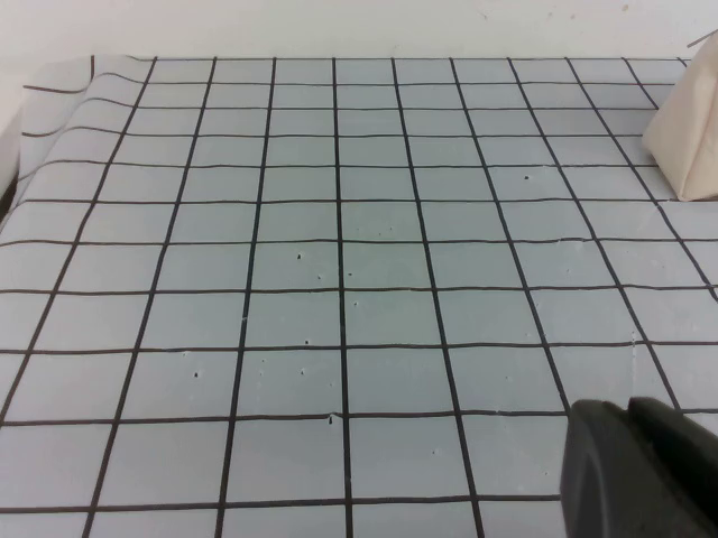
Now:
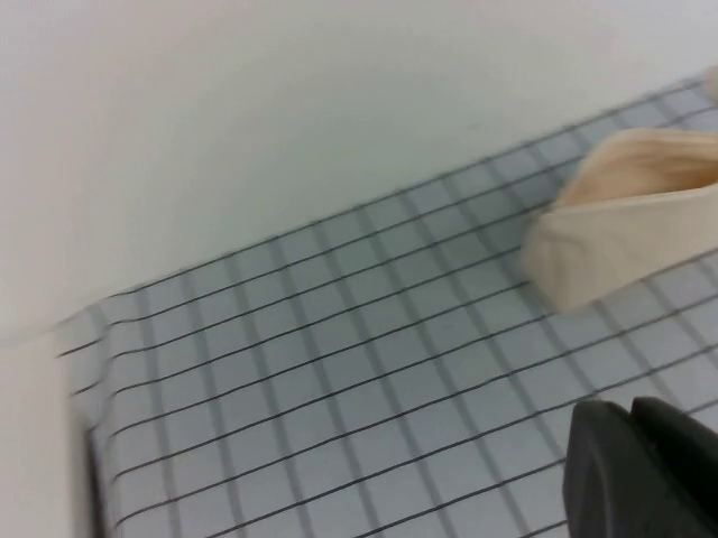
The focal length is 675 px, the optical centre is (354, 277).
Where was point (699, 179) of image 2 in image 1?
out of view
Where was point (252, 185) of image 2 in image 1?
out of view
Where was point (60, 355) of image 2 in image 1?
[28, 87]
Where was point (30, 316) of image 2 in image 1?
[15, 38]
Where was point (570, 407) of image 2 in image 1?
[675, 293]
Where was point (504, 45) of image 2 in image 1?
out of view
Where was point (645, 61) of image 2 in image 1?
out of view
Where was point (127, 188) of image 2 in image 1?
out of view
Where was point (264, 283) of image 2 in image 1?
[303, 89]
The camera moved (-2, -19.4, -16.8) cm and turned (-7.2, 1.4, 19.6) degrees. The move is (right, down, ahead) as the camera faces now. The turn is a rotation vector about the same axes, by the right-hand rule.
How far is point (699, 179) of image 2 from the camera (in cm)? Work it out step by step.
Same point in image 1: out of view, so can't triangulate
Depth by eye ≈ 58.1 cm
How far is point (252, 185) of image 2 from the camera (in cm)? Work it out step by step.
Same point in image 1: out of view, so can't triangulate
Depth by eye ≈ 65.9 cm
